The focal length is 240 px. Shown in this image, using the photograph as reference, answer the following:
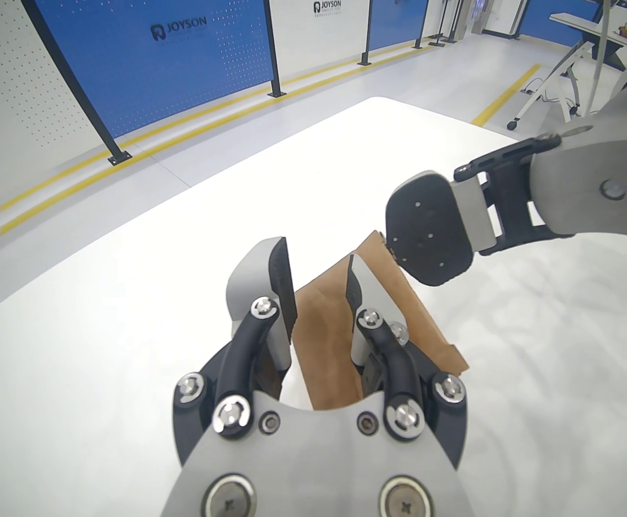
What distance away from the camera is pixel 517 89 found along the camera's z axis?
2.448 meters

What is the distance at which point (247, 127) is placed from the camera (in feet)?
6.233

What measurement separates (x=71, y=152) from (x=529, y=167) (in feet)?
7.554

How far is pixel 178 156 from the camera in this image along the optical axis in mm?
1651

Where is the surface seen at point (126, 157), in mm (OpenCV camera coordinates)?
(-1401, -734, 1625)

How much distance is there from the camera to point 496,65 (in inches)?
117.51

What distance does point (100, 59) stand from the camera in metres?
1.266

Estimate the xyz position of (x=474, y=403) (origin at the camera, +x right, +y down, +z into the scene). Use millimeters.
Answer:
(130, 121, 188)

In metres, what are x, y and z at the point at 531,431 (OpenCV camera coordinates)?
(0.172, 0.140, 0.172)

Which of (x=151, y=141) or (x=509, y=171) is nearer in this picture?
(x=509, y=171)

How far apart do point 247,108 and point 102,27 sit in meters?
1.083

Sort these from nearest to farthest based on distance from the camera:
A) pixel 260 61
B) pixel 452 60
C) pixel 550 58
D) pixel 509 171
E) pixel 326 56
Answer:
pixel 509 171 < pixel 260 61 < pixel 326 56 < pixel 452 60 < pixel 550 58

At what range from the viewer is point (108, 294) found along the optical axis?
10.10 inches

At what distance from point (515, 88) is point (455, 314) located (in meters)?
3.665

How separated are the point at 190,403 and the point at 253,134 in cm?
209.4

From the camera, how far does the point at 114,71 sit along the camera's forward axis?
1.353 metres

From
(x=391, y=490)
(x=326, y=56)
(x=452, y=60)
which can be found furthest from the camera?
(x=452, y=60)

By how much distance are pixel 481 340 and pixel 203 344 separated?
0.267 meters

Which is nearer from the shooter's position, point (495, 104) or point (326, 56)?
point (495, 104)

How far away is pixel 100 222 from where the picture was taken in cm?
125.9

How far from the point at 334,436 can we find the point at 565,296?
1.073 ft

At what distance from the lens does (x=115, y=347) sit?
0.221 metres

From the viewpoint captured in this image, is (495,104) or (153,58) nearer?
(153,58)
